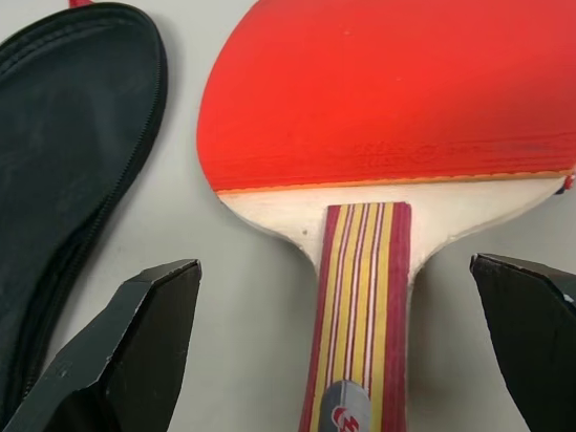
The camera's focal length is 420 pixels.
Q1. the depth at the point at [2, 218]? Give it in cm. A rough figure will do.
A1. Approx. 19 cm

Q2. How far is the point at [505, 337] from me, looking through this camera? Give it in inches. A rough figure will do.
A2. Approx. 3 in

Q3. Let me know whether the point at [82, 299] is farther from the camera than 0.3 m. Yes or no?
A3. No

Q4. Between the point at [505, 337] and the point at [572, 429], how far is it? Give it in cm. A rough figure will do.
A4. Approx. 2 cm

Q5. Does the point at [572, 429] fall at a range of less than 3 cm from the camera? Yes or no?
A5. No

